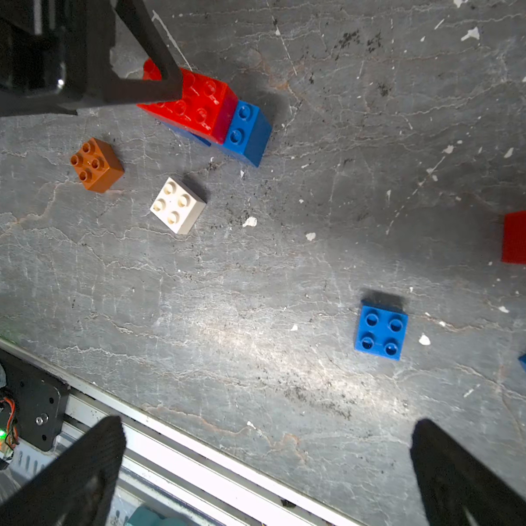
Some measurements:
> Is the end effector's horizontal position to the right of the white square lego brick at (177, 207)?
yes
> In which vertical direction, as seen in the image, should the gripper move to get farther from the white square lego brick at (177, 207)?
down
